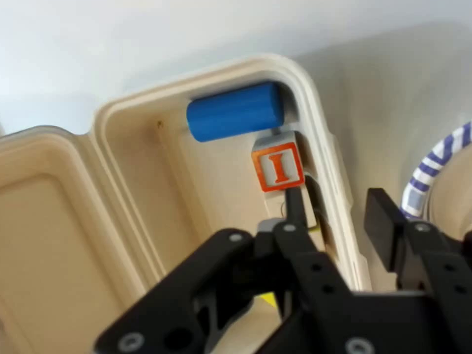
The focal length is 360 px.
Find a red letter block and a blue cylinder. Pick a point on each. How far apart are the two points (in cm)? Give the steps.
Red letter block: at (274, 151), depth ~ 23.6 cm
Blue cylinder: at (243, 111), depth ~ 21.4 cm
Gap across the image ~ 2.9 cm
Depth gap = 23.6 - 21.4 = 2.2 cm
Distance = sqrt(gap across the image**2 + depth gap**2) = sqrt(2.9**2 + 2.2**2) = 3.6 cm
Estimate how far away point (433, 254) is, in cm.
10.4
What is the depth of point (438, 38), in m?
0.216
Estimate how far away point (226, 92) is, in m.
0.220
